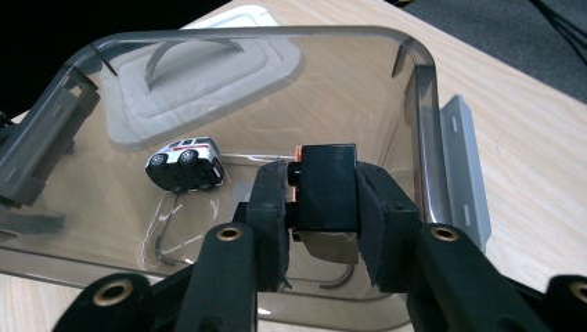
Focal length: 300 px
Operator: Planning a pinch grasp on the toy car: how wide is it in centimetres? Format: JSON
Robot: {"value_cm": 6.1}
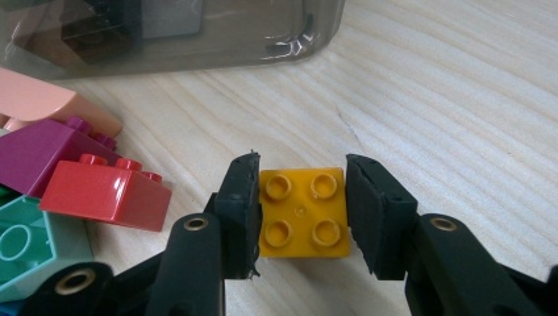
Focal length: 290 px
Operator: Planning a pinch grasp on the yellow brick at x=304, y=232: how wide is it in centimetres? Format: JSON
Robot: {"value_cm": 2.7}
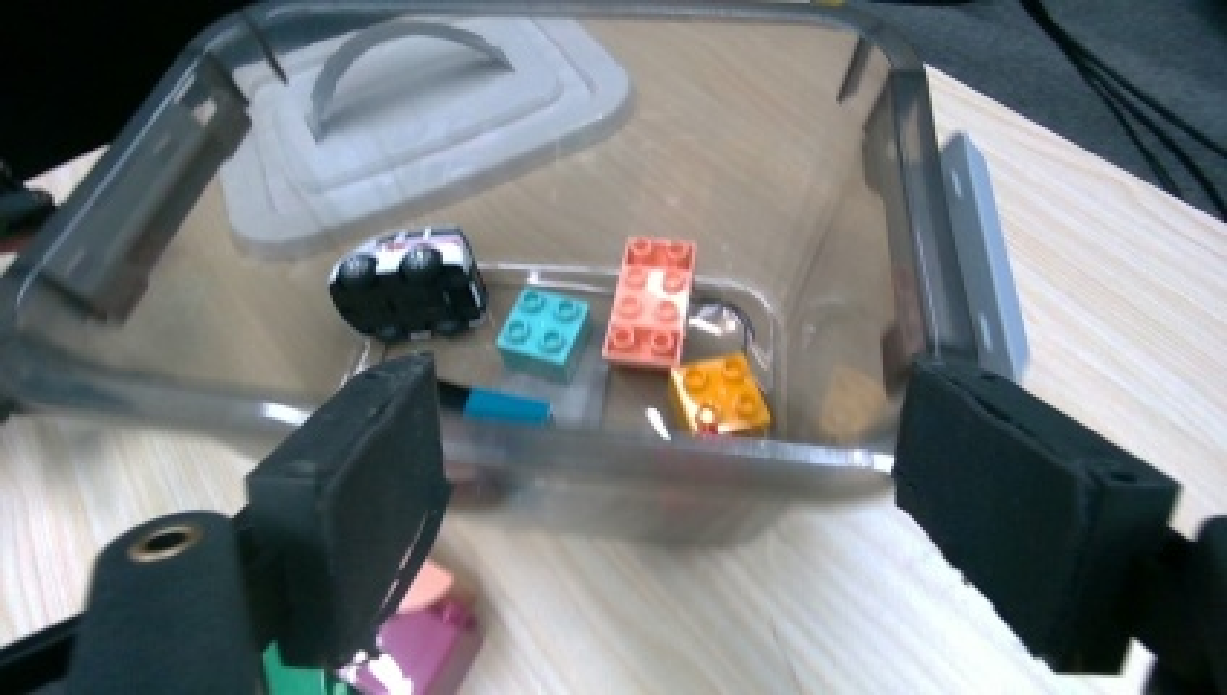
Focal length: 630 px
Operator: Planning a pinch grasp on the blue building brick at x=542, y=337: how wide is it in centimetres? Format: JSON
Robot: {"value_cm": 3.4}
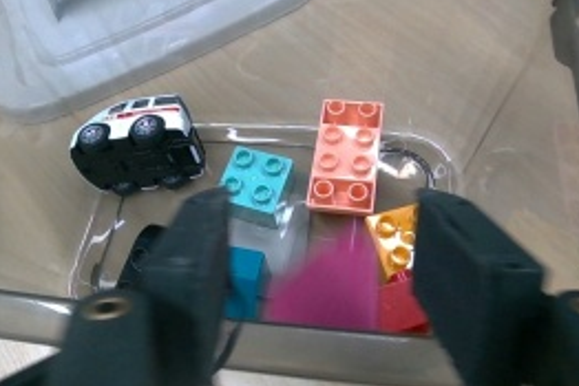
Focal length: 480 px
Operator: Planning a pinch grasp on the teal block at x=257, y=170: how wide is it in centimetres? Format: JSON
Robot: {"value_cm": 3.3}
